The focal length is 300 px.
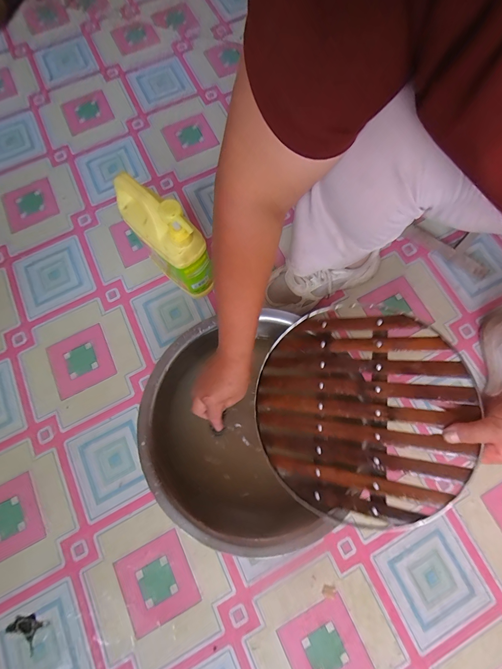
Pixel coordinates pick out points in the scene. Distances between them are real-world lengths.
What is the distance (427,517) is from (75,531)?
54.3 cm

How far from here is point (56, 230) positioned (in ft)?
2.220

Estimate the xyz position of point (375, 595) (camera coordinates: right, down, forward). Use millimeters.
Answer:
(199, 416, 477)

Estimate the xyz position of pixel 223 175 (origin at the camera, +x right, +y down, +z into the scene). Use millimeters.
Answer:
(-24, -140, 263)

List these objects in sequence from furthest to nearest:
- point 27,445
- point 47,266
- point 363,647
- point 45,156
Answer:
1. point 45,156
2. point 47,266
3. point 27,445
4. point 363,647

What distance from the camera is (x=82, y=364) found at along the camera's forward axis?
579mm

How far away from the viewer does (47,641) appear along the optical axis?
46.9 centimetres

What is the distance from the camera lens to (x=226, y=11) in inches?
32.17

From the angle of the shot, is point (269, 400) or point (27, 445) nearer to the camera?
point (269, 400)

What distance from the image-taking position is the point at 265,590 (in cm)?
48.0

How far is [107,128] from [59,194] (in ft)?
0.844

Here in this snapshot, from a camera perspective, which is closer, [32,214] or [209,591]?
[209,591]

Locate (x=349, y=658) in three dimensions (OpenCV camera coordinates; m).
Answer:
(0.150, 0.495, 0.456)

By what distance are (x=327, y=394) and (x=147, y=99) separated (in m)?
0.849

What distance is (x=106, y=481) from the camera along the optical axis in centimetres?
52.6

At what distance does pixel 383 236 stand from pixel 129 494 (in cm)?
55.8

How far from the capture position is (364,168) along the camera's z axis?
0.743 ft

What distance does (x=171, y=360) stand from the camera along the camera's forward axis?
46.9 cm

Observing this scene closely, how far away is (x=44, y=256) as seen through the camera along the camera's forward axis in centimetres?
64.5

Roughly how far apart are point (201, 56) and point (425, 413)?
3.289ft

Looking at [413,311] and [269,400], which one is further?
[413,311]

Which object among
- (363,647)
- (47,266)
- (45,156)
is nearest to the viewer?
(363,647)

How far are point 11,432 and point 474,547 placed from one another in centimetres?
83.0
